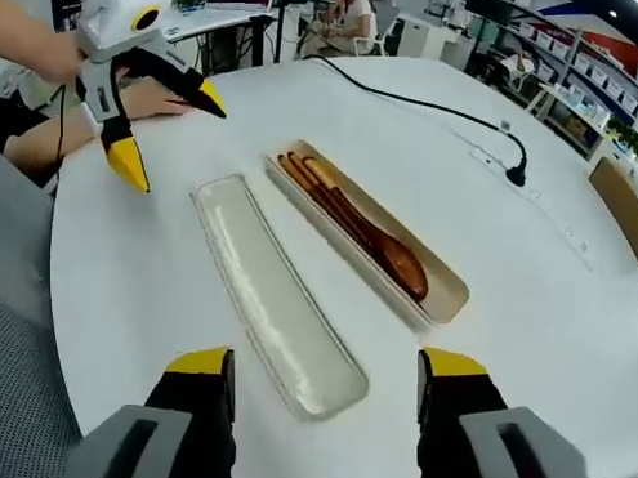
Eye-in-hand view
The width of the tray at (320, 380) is 5.3 cm.
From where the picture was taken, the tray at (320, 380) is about 16.2 cm away.
